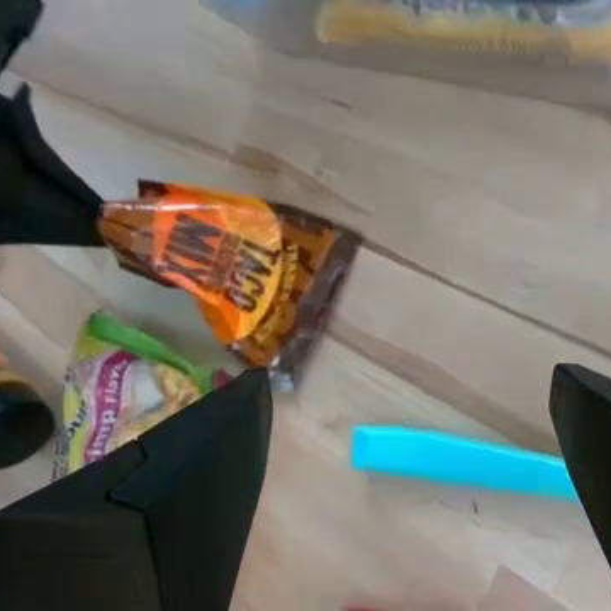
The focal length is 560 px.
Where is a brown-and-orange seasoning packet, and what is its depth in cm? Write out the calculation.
Position in the image: (233, 246)
Edge pixels: (103, 214), (326, 314)
Apparent size = √((326 - 103)² + (314 - 214)²) = 244 px
Actual size ≈ 12.0 cm
Distance = focal length · actual size / apparent size = 560 · 12.0 / 244 = 27.5 cm
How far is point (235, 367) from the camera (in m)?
0.270
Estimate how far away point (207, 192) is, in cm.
26.1
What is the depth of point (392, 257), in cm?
23.9
